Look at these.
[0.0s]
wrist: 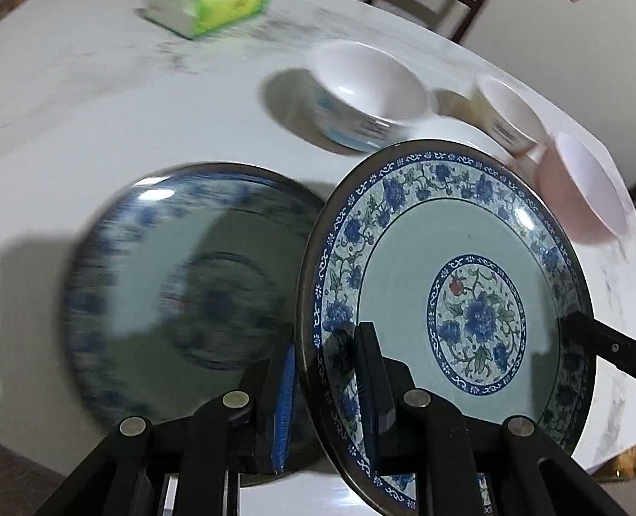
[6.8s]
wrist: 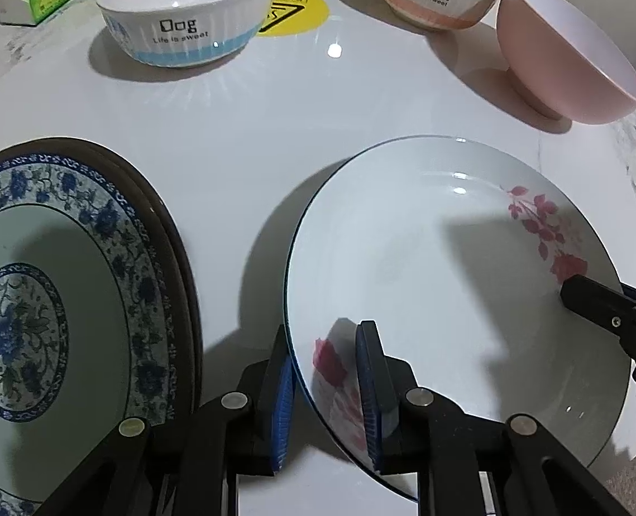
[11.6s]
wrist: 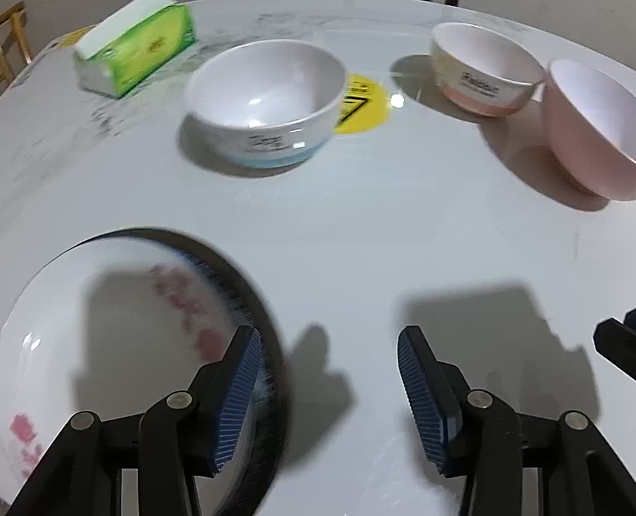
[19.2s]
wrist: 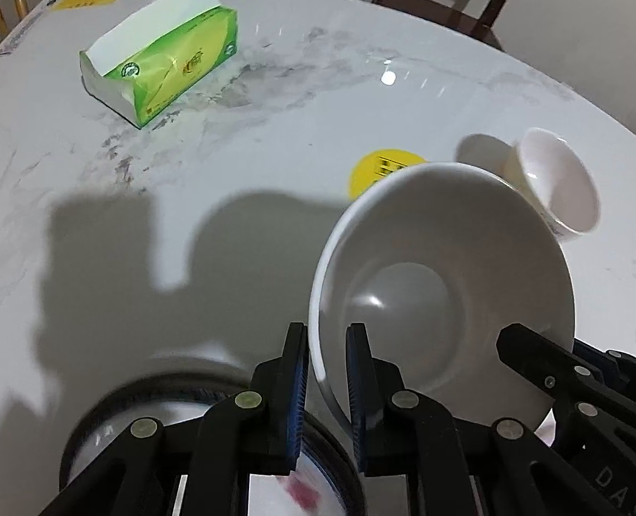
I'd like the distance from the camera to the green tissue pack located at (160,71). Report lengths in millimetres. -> around 231 mm
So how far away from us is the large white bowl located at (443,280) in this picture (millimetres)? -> around 165 mm
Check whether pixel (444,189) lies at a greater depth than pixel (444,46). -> nope
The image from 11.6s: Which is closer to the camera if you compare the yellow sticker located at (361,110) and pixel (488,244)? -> pixel (488,244)
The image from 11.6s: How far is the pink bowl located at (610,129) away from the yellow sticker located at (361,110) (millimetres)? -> around 264 mm
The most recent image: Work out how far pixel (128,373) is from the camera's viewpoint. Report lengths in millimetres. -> around 200 mm
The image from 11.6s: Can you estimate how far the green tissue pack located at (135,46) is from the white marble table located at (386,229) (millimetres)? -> around 328 mm
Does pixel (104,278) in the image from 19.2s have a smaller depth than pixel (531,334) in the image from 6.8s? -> nope
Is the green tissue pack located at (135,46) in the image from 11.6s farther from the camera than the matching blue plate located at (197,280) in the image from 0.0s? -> yep
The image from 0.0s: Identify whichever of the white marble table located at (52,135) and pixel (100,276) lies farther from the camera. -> the white marble table located at (52,135)
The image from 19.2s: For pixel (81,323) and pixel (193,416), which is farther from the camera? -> pixel (81,323)
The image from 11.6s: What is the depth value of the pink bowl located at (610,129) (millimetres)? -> around 237 mm
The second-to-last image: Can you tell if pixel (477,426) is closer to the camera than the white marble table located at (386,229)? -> yep
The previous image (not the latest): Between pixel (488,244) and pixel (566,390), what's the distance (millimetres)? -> around 117 mm
